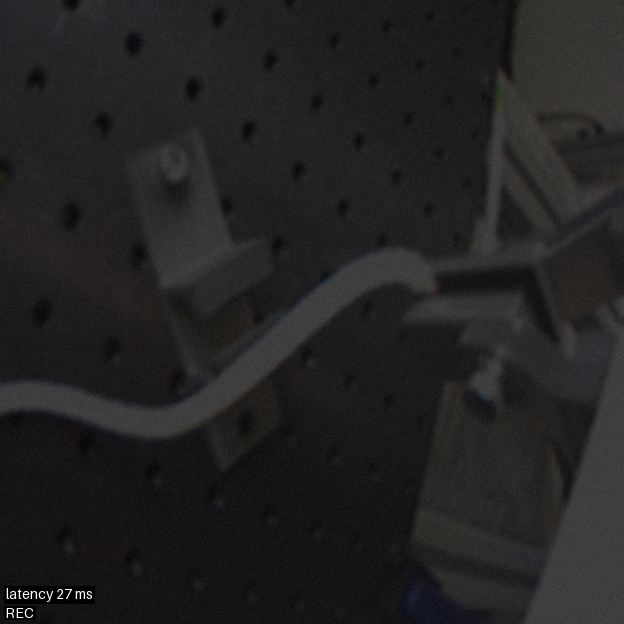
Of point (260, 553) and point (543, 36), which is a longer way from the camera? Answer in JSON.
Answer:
{"answer": "point (543, 36)"}
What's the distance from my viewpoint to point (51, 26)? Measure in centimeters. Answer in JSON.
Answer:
{"answer_cm": 13.8}
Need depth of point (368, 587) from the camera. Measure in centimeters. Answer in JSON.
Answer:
{"answer_cm": 22.3}
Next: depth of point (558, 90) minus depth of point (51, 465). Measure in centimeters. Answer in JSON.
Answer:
{"answer_cm": 110.5}
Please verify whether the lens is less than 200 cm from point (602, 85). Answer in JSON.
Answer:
{"answer": true}
